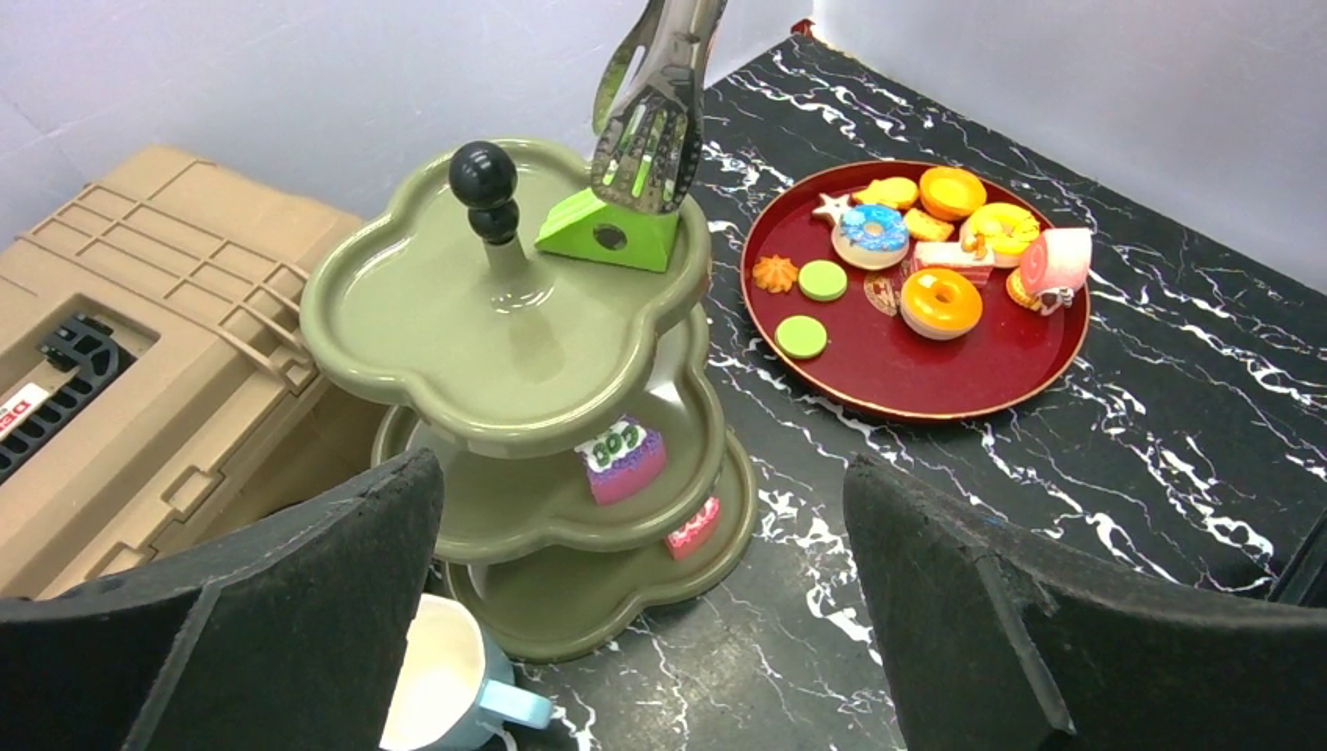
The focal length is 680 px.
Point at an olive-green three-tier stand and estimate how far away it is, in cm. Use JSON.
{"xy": [518, 343], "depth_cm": 32.4}
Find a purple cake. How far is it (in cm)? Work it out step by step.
Position in the image: (623, 457)
Opposite edges: (588, 476), (661, 439)
Apparent span = √((661 - 588)² + (476 - 439)²) = 82 px
Actual span ≈ 4.6 cm
Depth = focal length × actual span / apparent span = 680 × 4.6 / 82 = 38.1 cm
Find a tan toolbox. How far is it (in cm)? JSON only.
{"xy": [177, 423], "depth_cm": 36.3}
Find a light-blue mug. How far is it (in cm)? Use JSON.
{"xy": [457, 697], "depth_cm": 37.0}
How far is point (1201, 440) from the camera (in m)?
0.529
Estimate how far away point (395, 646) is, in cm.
12.3
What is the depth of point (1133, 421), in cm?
54.2
